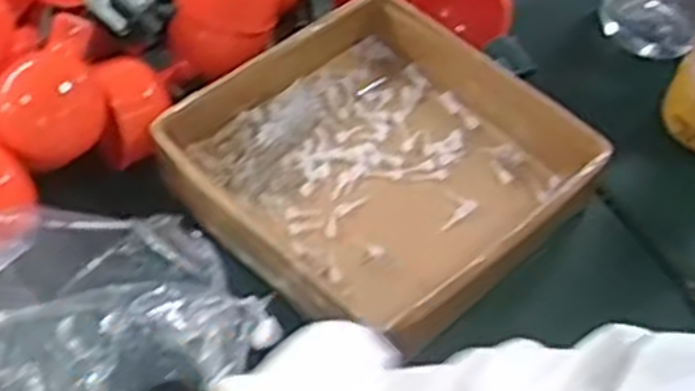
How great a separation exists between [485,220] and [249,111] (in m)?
0.15

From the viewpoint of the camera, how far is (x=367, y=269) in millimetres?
544

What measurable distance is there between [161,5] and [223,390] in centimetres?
28.1

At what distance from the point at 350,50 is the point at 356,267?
6.95 inches

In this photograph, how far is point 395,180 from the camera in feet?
1.93

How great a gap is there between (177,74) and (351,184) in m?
0.13

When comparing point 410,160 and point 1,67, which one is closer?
point 1,67

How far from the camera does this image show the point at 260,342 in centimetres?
51.7

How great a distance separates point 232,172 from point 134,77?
3.01 inches

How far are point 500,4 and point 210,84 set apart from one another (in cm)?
18.8

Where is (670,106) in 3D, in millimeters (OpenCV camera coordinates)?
(205, -57, 646)

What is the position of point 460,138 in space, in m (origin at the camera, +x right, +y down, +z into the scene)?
(0.068, -0.034, 0.606)

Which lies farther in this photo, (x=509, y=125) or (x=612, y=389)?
(x=509, y=125)

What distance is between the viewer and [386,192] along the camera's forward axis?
578 mm

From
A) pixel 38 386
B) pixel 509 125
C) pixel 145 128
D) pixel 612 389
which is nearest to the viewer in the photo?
pixel 612 389

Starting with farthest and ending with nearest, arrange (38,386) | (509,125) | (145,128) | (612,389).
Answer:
(509,125)
(145,128)
(38,386)
(612,389)

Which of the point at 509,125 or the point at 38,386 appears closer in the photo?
the point at 38,386

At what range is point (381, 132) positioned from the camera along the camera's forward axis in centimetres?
61.3

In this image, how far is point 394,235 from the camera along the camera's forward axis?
560 mm

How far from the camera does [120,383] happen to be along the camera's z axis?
1.654ft

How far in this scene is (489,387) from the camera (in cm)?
37.9

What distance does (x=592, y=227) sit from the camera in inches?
23.47

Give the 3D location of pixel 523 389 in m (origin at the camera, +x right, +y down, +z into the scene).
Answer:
(0.066, 0.073, 0.379)
